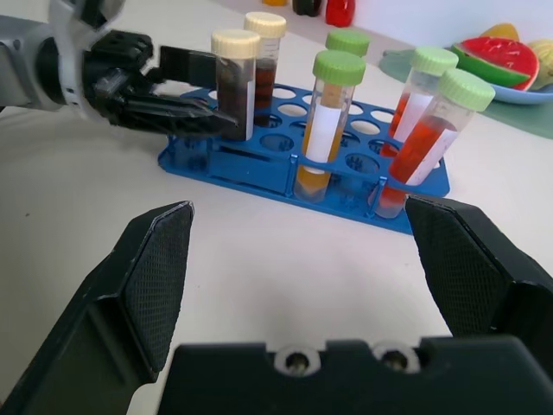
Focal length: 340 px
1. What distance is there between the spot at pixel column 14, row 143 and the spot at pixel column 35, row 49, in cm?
11.9 centimetres
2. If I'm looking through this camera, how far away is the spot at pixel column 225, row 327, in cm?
20.6 centimetres
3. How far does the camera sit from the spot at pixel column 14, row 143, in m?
0.308 metres
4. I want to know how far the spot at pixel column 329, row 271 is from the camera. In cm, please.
25.0 centimetres
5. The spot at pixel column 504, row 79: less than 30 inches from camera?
Yep
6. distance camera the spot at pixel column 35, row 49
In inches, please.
9.0 inches
